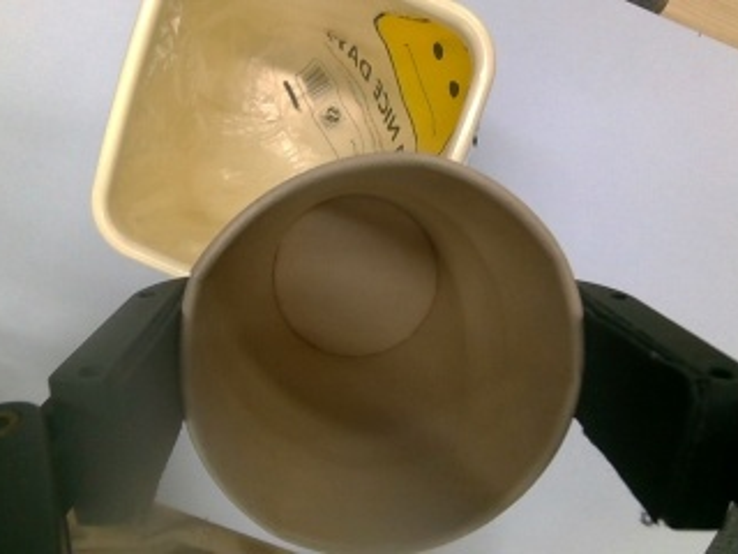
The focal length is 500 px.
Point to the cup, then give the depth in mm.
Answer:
(381, 382), 142 mm

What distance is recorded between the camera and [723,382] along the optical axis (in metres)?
0.067

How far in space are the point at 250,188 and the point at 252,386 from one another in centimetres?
27.1

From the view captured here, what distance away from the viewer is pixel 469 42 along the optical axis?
21.9cm

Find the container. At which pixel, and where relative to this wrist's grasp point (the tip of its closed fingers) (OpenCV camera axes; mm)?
(187, 128), offset (-116, -102, 200)

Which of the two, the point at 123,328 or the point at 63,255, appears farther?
the point at 63,255

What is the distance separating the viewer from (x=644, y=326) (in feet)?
0.264

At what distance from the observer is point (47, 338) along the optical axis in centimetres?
37.6

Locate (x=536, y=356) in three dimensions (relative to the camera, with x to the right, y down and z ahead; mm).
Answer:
(30, 14, 94)

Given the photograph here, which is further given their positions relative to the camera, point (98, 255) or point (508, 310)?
point (98, 255)

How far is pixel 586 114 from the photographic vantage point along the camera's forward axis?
1.231 ft

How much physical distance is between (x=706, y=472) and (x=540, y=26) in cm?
36.1

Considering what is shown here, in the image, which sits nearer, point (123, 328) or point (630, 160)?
point (123, 328)

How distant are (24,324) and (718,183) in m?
0.540

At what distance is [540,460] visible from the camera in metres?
0.084

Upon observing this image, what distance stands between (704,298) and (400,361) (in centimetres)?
35.5

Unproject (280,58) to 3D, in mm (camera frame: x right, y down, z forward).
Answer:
(-62, -152, 344)

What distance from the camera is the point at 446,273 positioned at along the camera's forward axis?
0.149m

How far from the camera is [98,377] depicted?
0.061 meters
